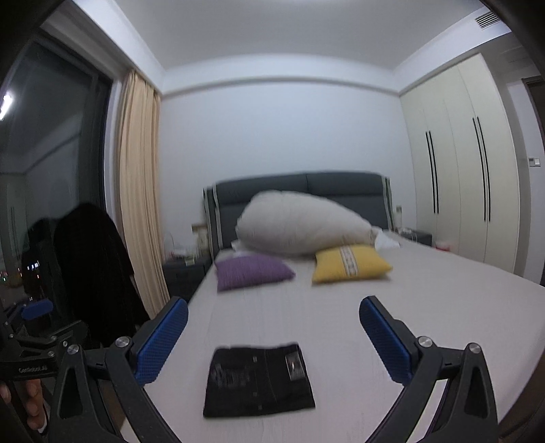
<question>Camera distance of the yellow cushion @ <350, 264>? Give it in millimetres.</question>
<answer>1011 mm.</answer>
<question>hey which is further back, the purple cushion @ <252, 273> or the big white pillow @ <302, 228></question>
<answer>The big white pillow.</answer>
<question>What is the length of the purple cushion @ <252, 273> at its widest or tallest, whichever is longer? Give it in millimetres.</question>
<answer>399 mm.</answer>
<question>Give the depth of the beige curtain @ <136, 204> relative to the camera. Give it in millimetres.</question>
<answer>1782 mm.</answer>
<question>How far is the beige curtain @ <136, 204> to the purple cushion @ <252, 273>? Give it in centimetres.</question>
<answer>151.7 cm.</answer>
